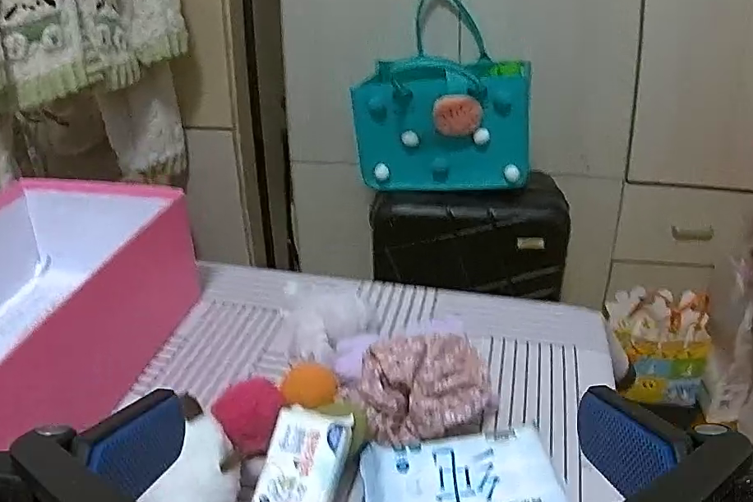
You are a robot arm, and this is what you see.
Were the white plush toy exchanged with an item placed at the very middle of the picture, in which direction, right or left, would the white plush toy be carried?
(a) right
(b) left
(a)
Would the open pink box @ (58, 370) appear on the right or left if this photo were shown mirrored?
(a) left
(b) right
(b)
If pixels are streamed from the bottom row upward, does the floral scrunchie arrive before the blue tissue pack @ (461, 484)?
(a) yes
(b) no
(b)
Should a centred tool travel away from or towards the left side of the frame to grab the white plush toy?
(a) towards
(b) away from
(a)
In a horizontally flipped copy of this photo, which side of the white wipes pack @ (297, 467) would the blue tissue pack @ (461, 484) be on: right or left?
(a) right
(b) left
(b)
